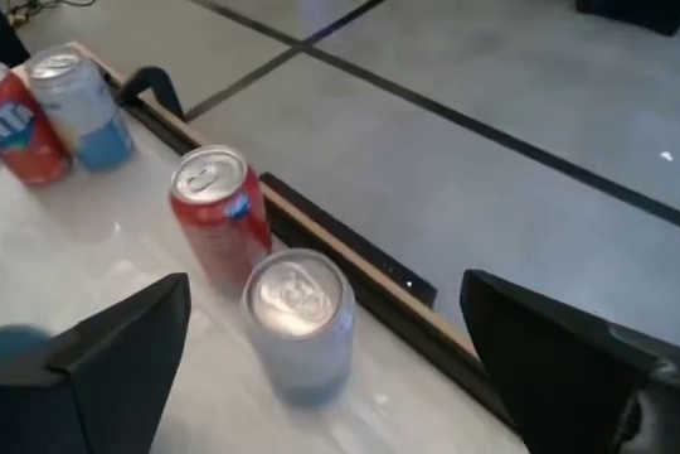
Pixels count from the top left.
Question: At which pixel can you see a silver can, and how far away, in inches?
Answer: (x=299, y=322), 9.1 inches

